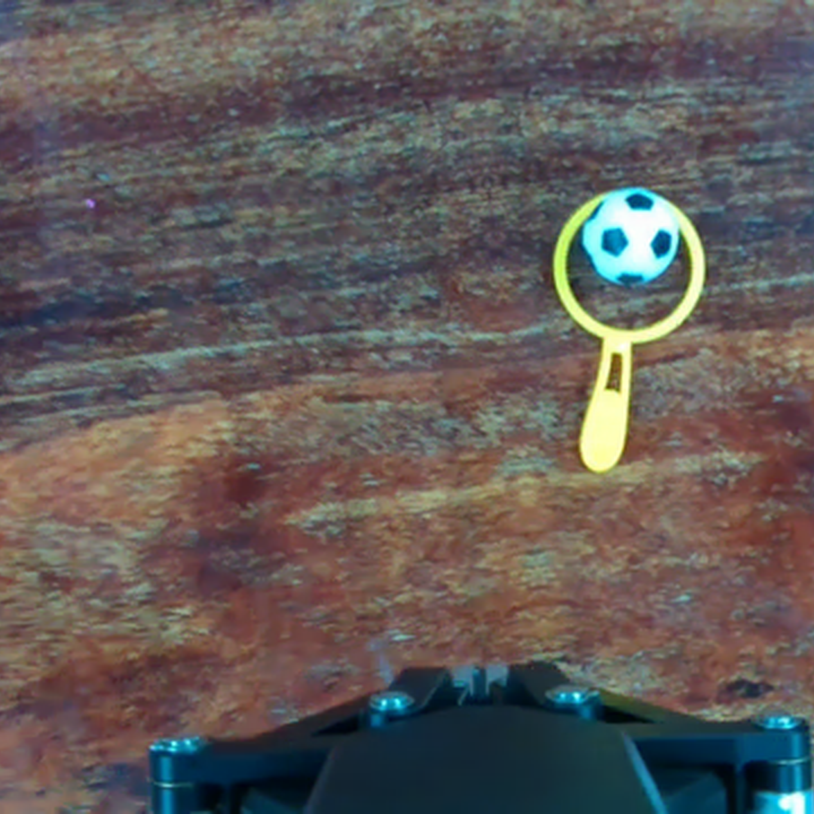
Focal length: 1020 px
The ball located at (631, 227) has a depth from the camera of 36.6cm.
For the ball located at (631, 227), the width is 3.3cm.
